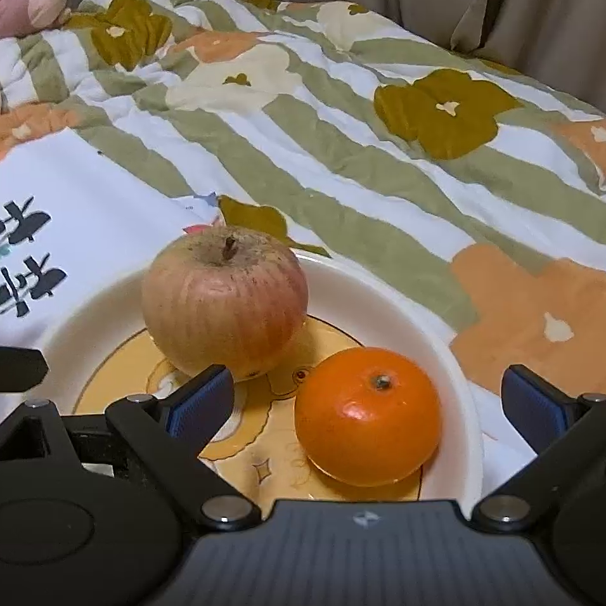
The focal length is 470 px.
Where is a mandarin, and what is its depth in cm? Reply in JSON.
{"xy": [365, 408], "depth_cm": 16.7}
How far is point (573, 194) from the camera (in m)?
0.62
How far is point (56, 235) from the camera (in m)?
0.28
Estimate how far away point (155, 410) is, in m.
0.09
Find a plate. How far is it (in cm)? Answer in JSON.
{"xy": [101, 357], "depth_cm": 20.7}
